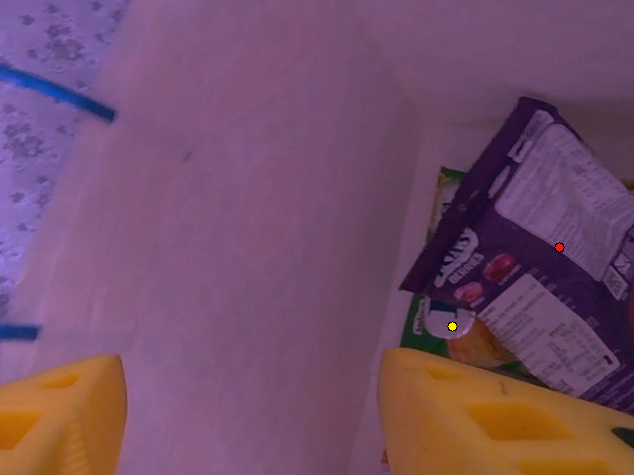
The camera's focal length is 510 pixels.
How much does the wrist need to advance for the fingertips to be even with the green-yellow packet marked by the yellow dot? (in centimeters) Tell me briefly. Around 17.7 centimeters forward.
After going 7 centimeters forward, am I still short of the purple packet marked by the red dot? Yes.
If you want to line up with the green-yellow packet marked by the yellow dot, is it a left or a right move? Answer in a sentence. The answer is right.
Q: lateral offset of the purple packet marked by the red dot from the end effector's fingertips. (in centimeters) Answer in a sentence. My estimate is 15.5 centimeters right.
